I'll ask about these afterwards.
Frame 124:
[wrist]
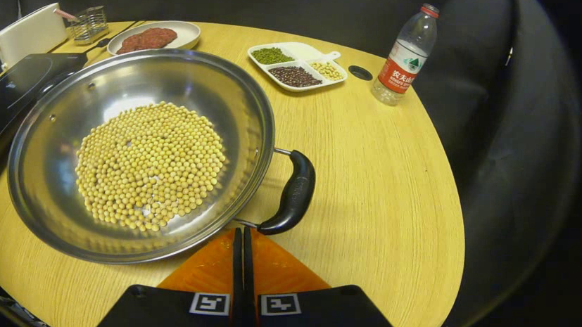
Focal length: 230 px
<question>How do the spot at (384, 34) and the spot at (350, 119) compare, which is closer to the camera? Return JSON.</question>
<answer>{"estimate": "spot at (350, 119)"}</answer>
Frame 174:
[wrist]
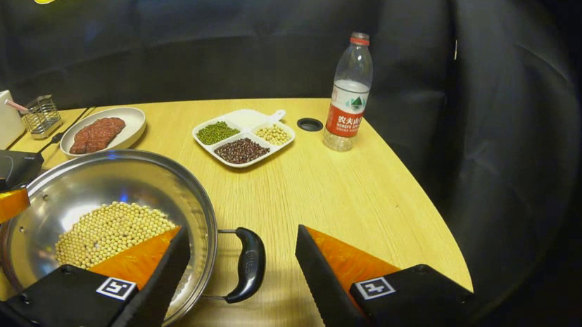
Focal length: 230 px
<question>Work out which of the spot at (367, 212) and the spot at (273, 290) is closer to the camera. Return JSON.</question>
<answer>{"estimate": "spot at (273, 290)"}</answer>
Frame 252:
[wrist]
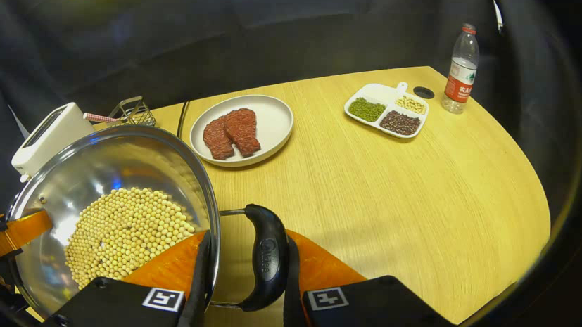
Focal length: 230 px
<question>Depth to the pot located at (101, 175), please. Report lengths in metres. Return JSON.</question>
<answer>{"estimate_m": 0.188}</answer>
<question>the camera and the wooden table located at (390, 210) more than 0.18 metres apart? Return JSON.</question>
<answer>{"estimate": true}</answer>
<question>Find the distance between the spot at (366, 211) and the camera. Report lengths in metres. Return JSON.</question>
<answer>{"estimate_m": 0.300}</answer>
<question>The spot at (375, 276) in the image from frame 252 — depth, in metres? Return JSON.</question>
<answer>{"estimate_m": 0.232}</answer>
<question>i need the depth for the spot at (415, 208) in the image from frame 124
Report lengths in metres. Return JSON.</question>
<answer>{"estimate_m": 0.250}</answer>
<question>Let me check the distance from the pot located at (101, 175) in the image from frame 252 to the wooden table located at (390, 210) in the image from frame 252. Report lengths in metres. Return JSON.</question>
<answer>{"estimate_m": 0.370}</answer>
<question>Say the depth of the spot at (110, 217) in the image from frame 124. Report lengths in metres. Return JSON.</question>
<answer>{"estimate_m": 0.153}</answer>
